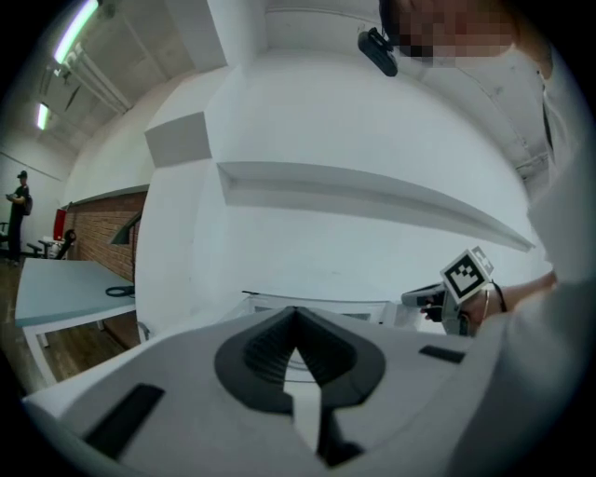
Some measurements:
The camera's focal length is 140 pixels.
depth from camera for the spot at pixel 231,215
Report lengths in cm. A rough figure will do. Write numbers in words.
Sixty-six centimetres

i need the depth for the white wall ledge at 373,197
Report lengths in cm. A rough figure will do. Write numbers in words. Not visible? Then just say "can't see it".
Sixty-seven centimetres

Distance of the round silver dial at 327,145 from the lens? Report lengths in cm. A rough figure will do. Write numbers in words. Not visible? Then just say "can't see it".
can't see it

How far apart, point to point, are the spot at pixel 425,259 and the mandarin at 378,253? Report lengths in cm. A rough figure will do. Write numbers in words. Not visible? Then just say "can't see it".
can't see it

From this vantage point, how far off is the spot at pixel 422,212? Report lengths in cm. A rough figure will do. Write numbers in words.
Sixty-six centimetres

